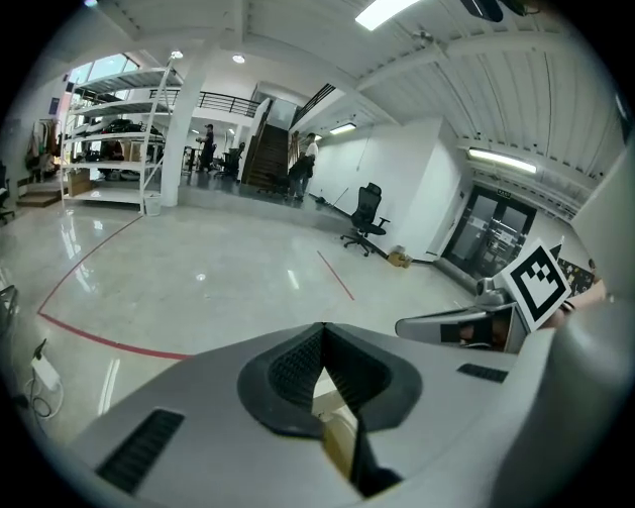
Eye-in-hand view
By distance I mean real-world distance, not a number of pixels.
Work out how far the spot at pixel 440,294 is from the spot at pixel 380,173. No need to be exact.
2.6 m
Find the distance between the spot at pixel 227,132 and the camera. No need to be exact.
5.4 m
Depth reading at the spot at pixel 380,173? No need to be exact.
2.8 m
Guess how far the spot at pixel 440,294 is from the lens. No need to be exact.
2.0 m
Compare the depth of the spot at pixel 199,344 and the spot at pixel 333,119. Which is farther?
the spot at pixel 333,119
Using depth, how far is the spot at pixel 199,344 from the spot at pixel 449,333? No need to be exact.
0.9 m
